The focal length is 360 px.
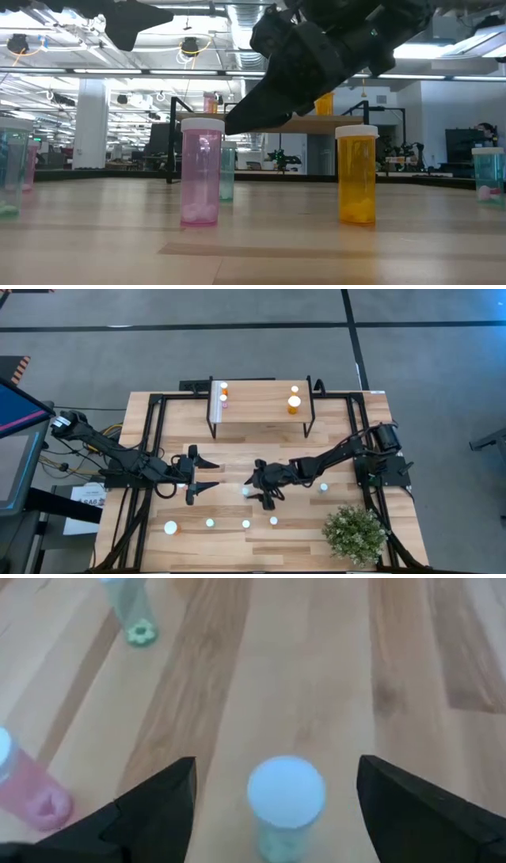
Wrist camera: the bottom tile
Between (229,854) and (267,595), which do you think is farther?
(267,595)

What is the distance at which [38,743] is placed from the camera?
8.26 inches

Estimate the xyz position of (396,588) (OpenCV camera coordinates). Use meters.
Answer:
(0.110, -0.101, 0.277)

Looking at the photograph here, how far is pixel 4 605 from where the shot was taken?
0.284 meters

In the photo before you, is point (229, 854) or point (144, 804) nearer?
point (144, 804)

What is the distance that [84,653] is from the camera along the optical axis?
0.250 m

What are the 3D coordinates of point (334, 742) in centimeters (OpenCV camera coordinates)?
(4.5, 1.2, 20.5)

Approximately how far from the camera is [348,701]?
21.9 centimetres

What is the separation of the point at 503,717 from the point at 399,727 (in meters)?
0.060

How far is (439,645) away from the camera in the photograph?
0.243 m

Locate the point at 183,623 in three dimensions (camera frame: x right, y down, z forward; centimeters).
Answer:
(-5.1, -7.2, 26.4)

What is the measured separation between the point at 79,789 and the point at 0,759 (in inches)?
2.50

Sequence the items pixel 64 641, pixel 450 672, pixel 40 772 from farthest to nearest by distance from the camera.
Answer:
pixel 64 641, pixel 450 672, pixel 40 772

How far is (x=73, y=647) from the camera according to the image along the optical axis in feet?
0.833

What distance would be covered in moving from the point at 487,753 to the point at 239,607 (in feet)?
0.611

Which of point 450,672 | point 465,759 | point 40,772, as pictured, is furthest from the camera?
point 450,672

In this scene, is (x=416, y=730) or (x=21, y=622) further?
(x=21, y=622)

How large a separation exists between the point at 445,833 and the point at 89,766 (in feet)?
0.603

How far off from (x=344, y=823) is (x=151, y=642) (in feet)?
0.567

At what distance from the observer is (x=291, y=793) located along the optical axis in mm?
123

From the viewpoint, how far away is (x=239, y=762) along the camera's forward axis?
0.199 metres

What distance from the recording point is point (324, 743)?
20.4 cm

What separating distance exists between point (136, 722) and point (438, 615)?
0.220 metres
